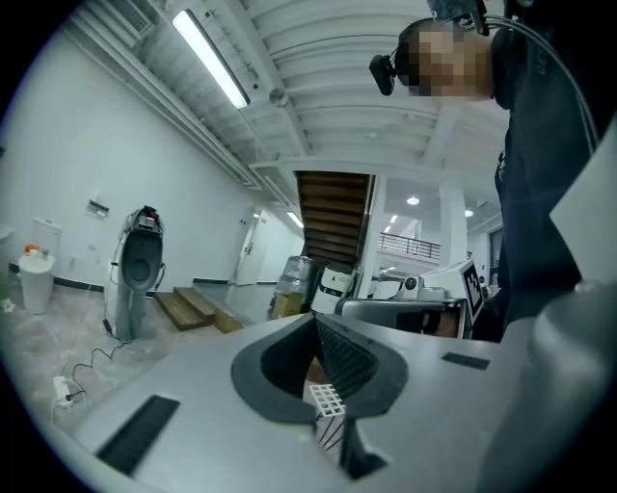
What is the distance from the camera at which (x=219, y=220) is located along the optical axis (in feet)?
8.645

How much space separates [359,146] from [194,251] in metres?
3.205

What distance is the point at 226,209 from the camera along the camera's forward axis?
8.979 feet

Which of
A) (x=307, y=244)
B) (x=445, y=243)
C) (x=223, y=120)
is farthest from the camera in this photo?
(x=307, y=244)

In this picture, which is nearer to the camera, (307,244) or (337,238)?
(337,238)

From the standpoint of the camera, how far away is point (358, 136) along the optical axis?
1614 millimetres

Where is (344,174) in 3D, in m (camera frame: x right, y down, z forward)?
(0.553, -1.161, 2.254)

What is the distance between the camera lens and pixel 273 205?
13.280 feet

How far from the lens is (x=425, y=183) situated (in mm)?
1679

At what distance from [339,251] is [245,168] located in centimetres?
269.9

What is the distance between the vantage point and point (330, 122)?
1525mm

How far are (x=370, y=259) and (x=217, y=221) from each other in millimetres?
2808

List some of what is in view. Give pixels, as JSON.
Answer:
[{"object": "white shelf", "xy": [326, 400]}]

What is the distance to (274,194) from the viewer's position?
3.208 meters

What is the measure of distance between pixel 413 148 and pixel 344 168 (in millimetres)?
997

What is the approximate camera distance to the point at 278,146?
2122 mm

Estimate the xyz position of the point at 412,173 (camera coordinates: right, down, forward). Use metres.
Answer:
(1.358, -0.956, 1.624)

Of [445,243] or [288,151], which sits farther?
[288,151]
